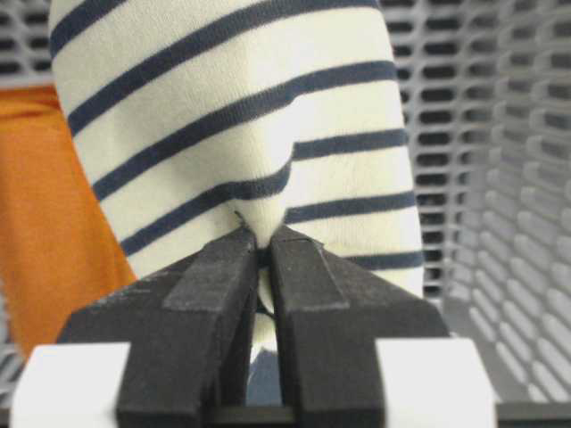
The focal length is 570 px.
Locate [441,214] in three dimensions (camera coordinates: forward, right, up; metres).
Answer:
(0.369, 0.108, -0.003)

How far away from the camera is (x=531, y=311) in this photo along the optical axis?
0.311 meters

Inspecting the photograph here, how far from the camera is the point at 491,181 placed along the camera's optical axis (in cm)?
33.7

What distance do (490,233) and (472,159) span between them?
1.84 inches

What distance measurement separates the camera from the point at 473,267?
368 millimetres

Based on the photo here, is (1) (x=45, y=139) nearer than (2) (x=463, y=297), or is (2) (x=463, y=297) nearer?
(1) (x=45, y=139)

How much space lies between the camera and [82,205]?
29.0 cm

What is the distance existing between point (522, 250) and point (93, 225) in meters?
0.232

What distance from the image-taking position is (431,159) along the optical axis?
35.6 centimetres

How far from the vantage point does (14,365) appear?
36.2cm

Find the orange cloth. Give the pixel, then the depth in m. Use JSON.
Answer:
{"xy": [45, 224], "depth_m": 0.290}

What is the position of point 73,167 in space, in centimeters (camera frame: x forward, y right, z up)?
(28.3, -10.1, 2.2)

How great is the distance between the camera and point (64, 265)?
0.297 m

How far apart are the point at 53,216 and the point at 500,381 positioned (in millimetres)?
274

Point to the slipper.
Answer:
[242, 134]

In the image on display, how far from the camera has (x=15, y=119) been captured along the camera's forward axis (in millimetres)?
278

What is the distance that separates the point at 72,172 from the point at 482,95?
0.231 metres
